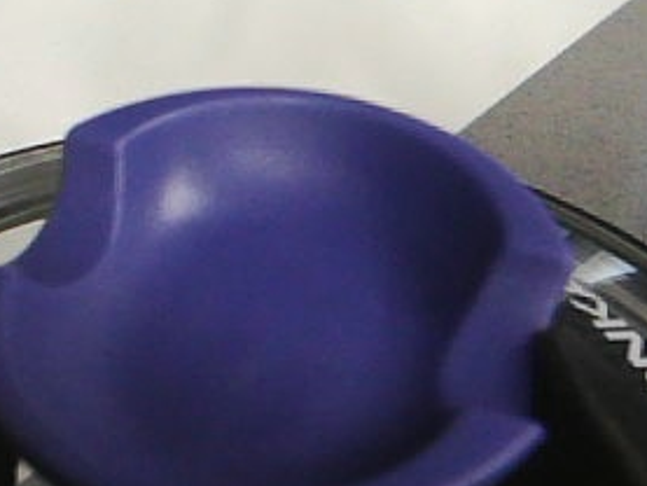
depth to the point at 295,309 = 124 millimeters
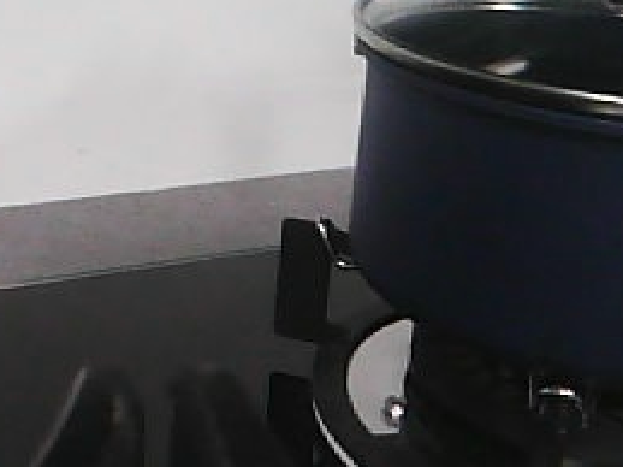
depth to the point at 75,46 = 583 millimeters
